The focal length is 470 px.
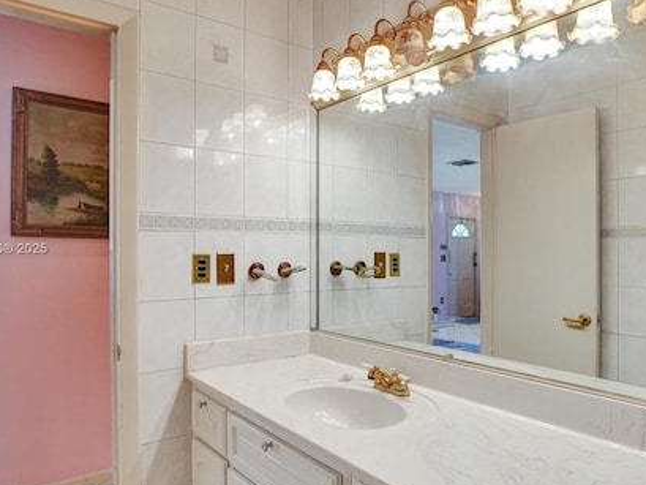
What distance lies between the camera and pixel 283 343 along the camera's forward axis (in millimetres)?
2000

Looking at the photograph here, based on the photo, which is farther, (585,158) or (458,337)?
(458,337)

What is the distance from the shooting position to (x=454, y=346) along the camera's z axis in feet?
5.05

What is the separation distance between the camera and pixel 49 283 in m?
2.47

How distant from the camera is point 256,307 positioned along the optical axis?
1.96 metres

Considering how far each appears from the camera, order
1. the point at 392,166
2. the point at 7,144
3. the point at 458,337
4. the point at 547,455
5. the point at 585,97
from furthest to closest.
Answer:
the point at 7,144 > the point at 392,166 > the point at 458,337 > the point at 585,97 > the point at 547,455

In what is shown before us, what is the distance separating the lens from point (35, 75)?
245 cm

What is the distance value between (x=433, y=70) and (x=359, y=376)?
1108mm

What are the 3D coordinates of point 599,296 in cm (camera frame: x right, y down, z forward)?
(75, 15, 123)

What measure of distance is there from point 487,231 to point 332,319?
0.82 m

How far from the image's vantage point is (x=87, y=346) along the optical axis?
2571 millimetres

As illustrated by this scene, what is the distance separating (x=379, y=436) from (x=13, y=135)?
2281mm

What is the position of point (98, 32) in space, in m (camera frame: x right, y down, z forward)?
(-0.79, -0.74, 1.75)

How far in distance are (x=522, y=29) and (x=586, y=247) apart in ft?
2.10

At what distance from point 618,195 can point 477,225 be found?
441 mm

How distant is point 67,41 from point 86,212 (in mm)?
876

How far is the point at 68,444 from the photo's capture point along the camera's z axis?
250 centimetres

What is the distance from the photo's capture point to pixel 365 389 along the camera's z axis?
1.54 metres

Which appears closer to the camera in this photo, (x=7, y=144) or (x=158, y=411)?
(x=158, y=411)

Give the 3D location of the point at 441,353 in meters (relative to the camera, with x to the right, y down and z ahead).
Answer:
(0.39, 0.37, 1.54)

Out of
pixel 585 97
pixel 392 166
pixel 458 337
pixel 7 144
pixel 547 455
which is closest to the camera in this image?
pixel 547 455

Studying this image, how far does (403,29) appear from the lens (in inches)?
63.5
